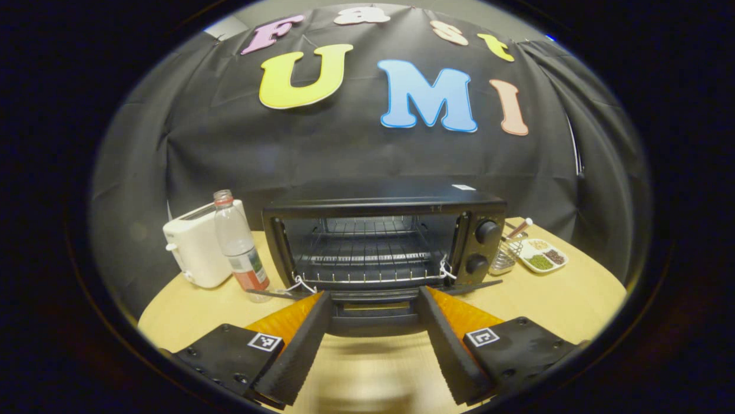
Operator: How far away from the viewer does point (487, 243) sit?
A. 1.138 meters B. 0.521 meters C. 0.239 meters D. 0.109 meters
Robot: C. 0.239 meters
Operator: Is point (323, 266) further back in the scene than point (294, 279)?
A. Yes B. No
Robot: A. Yes
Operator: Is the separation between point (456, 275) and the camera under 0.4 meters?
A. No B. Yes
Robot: B. Yes
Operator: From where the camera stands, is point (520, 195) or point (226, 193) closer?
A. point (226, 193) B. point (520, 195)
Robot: A. point (226, 193)
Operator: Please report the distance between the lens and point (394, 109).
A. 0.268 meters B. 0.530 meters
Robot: B. 0.530 meters
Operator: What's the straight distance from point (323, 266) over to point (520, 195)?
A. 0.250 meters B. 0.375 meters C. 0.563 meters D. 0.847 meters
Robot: D. 0.847 meters
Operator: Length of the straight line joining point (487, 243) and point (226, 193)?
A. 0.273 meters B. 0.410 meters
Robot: B. 0.410 meters
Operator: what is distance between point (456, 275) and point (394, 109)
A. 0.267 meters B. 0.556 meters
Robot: B. 0.556 meters
